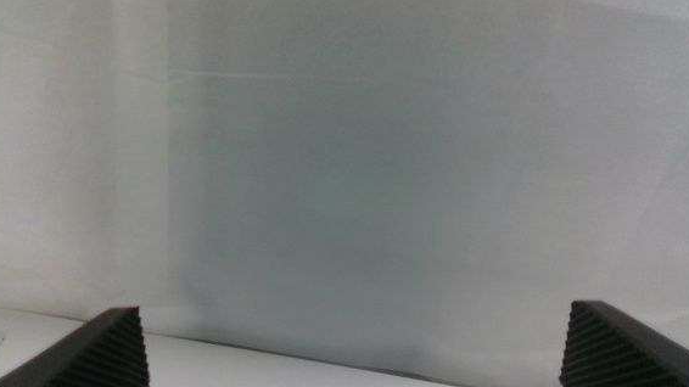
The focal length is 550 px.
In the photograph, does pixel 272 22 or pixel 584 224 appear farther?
pixel 584 224

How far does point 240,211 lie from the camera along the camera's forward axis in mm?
569

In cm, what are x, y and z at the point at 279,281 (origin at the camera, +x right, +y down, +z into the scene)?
(-7.1, 9.6, 59.7)

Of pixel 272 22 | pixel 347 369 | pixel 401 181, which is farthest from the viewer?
pixel 347 369

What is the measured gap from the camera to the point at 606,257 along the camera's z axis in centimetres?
55.7

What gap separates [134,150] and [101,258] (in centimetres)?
13.9

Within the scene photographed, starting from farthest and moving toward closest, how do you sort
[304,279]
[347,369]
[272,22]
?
[347,369] > [304,279] > [272,22]

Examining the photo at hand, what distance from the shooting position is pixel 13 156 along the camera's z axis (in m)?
0.572

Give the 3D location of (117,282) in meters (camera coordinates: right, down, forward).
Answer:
(-0.257, 0.101, 0.615)

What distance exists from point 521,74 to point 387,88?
11.9cm

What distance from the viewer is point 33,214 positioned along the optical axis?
594 millimetres

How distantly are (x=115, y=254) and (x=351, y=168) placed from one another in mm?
283

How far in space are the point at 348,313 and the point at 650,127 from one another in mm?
345

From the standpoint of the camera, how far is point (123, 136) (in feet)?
1.804

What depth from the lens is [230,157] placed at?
548 millimetres

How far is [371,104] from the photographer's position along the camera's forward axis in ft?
1.695

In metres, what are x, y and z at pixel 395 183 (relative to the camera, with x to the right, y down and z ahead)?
(0.050, -0.010, 0.543)

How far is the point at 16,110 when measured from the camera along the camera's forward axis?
21.75 inches

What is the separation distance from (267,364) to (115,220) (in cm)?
23.7

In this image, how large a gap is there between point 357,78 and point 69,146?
0.304m

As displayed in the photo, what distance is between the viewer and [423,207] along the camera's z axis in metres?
0.551

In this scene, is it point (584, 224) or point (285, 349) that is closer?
point (584, 224)

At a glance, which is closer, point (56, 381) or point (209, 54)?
point (56, 381)
